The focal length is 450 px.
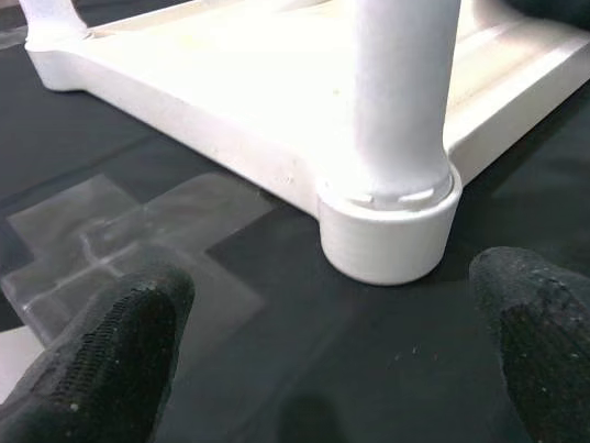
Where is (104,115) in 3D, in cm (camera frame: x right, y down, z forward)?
(-14.5, -8.1, 34.4)

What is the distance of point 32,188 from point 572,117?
0.34 metres

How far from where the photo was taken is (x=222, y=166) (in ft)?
0.89

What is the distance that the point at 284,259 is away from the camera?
214mm

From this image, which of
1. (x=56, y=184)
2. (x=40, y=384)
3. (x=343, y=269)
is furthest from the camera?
(x=56, y=184)

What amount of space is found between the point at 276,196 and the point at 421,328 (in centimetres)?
10.7

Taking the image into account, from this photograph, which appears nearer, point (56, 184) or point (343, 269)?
point (343, 269)

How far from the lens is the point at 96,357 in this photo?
0.07 meters

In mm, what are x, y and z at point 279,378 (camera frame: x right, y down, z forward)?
(-6, 59, 167)

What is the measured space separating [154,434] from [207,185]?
0.625 ft

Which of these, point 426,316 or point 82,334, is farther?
point 426,316

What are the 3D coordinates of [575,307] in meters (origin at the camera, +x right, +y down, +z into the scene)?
(0.044, 0.013, 0.069)

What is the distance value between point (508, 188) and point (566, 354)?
0.591 ft

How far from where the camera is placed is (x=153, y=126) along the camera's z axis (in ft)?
1.02

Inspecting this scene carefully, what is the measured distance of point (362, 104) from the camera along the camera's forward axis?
5.96 inches

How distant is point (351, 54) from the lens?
0.473 feet

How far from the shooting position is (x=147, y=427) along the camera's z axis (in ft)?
0.25

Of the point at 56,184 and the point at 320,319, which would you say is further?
the point at 56,184

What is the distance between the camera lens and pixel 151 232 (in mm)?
233

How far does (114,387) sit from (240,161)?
193 millimetres

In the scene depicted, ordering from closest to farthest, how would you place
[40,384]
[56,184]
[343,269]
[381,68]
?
[40,384], [381,68], [343,269], [56,184]

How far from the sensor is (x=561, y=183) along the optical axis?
9.10 inches
